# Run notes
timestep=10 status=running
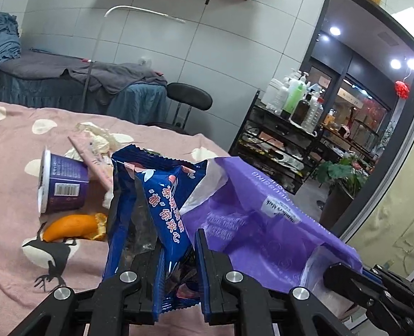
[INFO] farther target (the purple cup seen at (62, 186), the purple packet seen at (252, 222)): The purple cup.
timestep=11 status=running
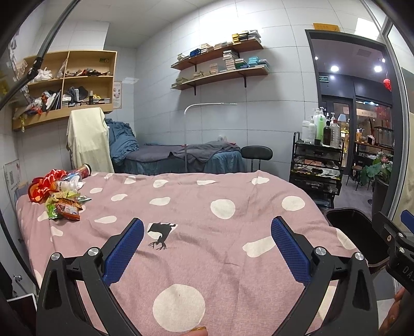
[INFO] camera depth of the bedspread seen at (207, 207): 42.4 cm.
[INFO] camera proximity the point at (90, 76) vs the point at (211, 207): The point at (211, 207).
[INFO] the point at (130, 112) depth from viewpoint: 275.0 cm.
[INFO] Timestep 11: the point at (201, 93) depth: 178.2 cm.
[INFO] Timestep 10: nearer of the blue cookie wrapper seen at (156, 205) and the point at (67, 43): The blue cookie wrapper seen at (156, 205).
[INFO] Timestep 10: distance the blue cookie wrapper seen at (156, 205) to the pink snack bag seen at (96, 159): 19.6 cm.
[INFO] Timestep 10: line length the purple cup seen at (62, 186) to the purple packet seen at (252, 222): 20.9 cm.
